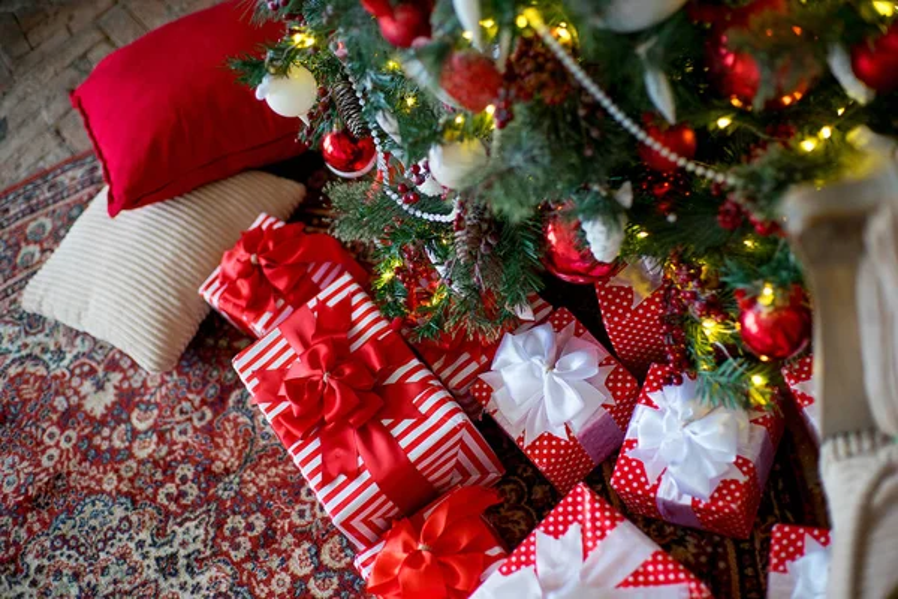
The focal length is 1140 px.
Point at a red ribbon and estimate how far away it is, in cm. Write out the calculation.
Location: (346, 402)
Edges: (291, 316), (416, 508)
Size in pixels = √((416 - 291)² + (508 - 316)²) = 229 px
True size ≈ 30.5 cm
Depth = focal length × true size / size in pixels = 1140 × 30.5 / 229 = 151.8 cm
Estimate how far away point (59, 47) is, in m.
2.162
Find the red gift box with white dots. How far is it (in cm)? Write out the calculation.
Location: (572, 449)
Edges: (550, 481), (600, 345)
Size in pixels = √((600 - 550)² + (481 - 345)²) = 145 px
True size ≈ 19.3 cm
Depth = focal length × true size / size in pixels = 1140 × 19.3 / 145 = 151.7 cm
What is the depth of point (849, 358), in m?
1.118
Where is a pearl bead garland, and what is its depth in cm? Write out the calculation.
Location: (618, 111)
Edges: (527, 18), (734, 184)
Size in pixels = √((734 - 527)² + (184 - 18)²) = 265 px
True size ≈ 26.4 cm
Depth = focal length × true size / size in pixels = 1140 × 26.4 / 265 = 113.6 cm
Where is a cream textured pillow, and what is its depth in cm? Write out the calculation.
Location: (153, 265)
Edges: (57, 319), (300, 184)
Size in pixels = √((300 - 57)² + (319 - 184)²) = 278 px
True size ≈ 41.9 cm
Depth = focal length × true size / size in pixels = 1140 × 41.9 / 278 = 171.8 cm
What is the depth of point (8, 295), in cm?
189.9
